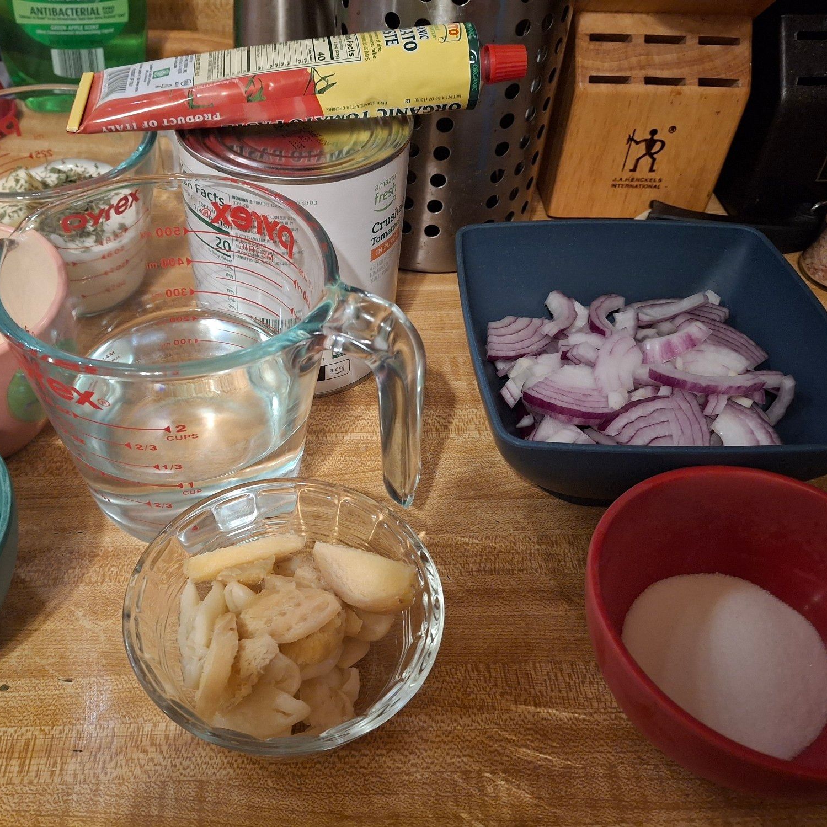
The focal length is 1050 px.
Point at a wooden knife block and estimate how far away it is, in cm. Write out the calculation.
Location: (645, 111)
Edges: (556, 215), (726, 16)
Size in pixels = √((726 − 556)² + (215 − 16)²) = 262 px
Real size ≈ 12.8 cm
Distance from the camera = focal length × real size ÷ size in pixels = 1050 × 12.8 ÷ 262 = 51.3 cm
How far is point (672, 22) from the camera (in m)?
0.511
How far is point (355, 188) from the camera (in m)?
0.410
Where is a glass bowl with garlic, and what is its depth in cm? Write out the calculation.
Location: (283, 617)
Edges: (124, 636), (442, 599)
Size in pixels = √((442 − 124)² + (636 − 599)²) = 320 px
Real size ≈ 11.0 cm
Distance from the camera = focal length × real size ÷ size in pixels = 1050 × 11.0 ÷ 320 = 36.1 cm
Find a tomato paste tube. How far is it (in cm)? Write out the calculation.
Location: (298, 79)
Edges: (73, 106), (523, 59)
Size in pixels = √((523 − 73)² + (106 − 59)²) = 452 px
Real size ≈ 18.0 cm
Distance from the camera = focal length × real size ÷ size in pixels = 1050 × 18.0 ÷ 452 = 41.8 cm
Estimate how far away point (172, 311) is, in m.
0.463
